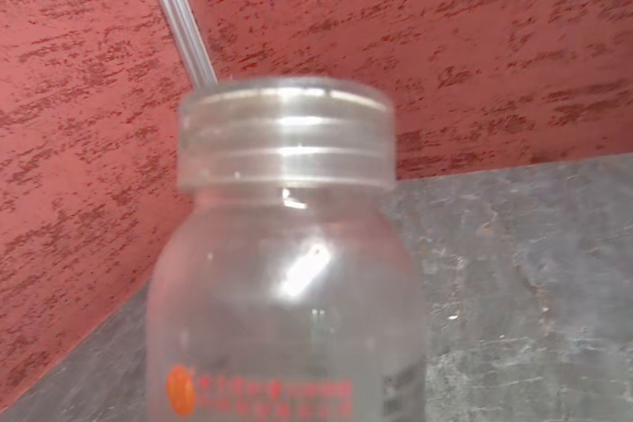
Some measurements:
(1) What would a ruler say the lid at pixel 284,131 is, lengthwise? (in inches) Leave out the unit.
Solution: 1.3
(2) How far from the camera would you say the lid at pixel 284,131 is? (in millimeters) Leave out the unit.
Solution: 58
